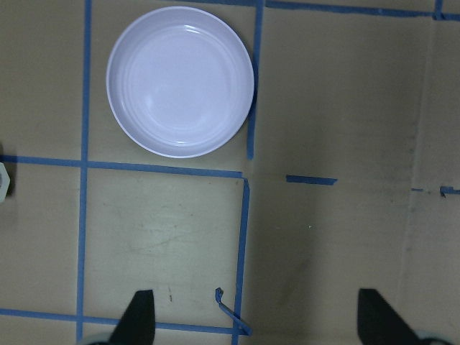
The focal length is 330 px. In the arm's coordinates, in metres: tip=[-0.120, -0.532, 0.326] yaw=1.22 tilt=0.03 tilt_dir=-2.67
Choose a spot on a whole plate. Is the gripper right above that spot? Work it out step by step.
Whole plate: at (180, 80)
Where the gripper would land: (245, 193)
Offset right in the image ≈ -0.089 m
Offset up in the image ≈ 0.161 m
Image right, in the arm's axes = (cos(yaw), sin(yaw)) = (cos(1.22), sin(1.22)) = (0.344, 0.939)
Image up, in the arm's axes = (-sin(yaw), cos(yaw)) = (-0.939, 0.344)
Move = offset right · image right + offset up · image up = -0.089 · (0.344, 0.939) + 0.161 · (-0.939, 0.344) = (-0.182, -0.028) m
Target = tip + move = (-0.120, -0.532) + (-0.182, -0.028) = (-0.302, -0.560) m
Distance to move = √((-0.182)² + (-0.028)²) = 0.184 m
Lined up (within 0.02 m)? 0.184 ≥ 0.02, so no
